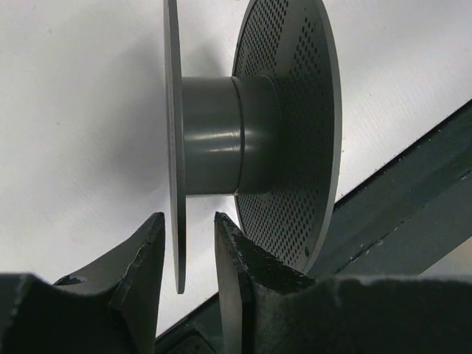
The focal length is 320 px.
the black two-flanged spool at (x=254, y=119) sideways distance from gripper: right 3.4 cm
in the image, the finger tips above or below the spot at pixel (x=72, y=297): above
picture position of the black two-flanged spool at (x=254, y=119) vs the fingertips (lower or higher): higher
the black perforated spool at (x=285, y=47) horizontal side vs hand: right
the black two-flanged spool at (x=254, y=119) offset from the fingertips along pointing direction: 5.9 cm
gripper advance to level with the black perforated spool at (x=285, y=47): 8.3 cm
